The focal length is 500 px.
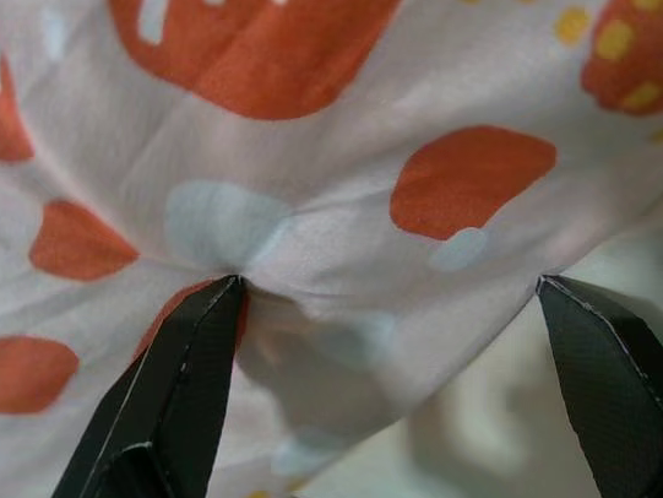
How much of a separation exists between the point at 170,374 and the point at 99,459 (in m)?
0.014

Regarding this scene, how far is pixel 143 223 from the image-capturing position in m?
0.094

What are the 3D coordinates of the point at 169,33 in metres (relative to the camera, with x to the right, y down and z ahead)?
(-0.023, -0.030, 0.070)

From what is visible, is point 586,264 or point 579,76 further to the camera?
point 586,264

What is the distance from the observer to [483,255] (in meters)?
0.099

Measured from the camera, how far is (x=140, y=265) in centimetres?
10.3

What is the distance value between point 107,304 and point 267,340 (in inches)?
1.32

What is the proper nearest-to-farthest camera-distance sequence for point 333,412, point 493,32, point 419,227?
point 493,32
point 419,227
point 333,412

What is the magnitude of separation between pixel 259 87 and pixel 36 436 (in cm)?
9.9

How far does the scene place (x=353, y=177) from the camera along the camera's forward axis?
0.088 meters

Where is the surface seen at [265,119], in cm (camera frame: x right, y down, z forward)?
(-1.1, -2.1, 8.0)

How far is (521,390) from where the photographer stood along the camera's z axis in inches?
4.58

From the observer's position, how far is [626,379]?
0.079 meters

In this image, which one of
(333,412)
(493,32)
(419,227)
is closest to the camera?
(493,32)

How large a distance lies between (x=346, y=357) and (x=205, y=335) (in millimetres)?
43

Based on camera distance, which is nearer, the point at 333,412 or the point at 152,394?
the point at 152,394

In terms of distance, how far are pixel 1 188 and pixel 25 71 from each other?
1.00 inches

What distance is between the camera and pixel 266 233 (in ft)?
0.323

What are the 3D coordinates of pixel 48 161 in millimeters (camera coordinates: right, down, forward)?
(-49, -15, 87)

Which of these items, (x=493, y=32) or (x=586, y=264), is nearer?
(x=493, y=32)

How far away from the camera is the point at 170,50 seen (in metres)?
0.072

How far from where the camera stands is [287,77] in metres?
0.077
